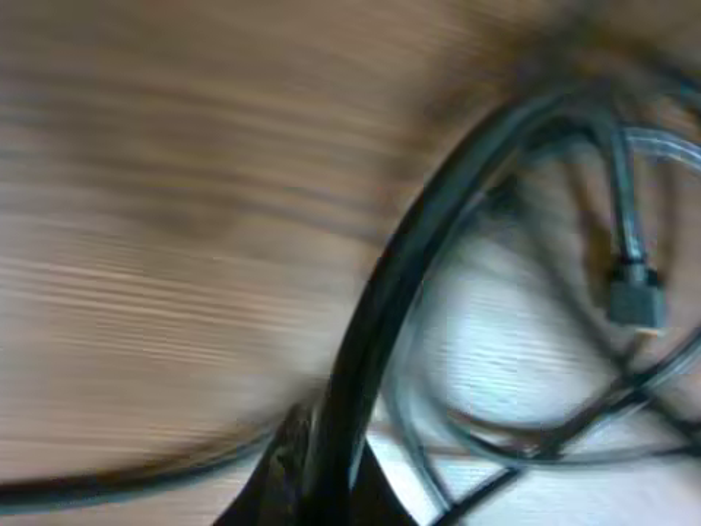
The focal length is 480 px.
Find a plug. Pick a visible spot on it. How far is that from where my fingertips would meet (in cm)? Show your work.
Where the fingertips would meet: pixel (326, 431), depth ≈ 9.5 cm
Plug: pixel (637, 309), depth ≈ 15.4 cm
Forward = object depth - fingertip depth = 15.4 - 9.5 = 5.9 cm
Right of the fingertips ≈ 10.1 cm
Down from the fingertips ≈ -1.9 cm
Total distance = sqrt(forward^2 + right^2 + down^2) = sqrt(5.9^2 + 10.1^2 + (-1.9)^2) = 11.9 cm
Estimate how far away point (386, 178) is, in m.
0.127
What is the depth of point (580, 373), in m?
0.168
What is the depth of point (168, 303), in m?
0.125
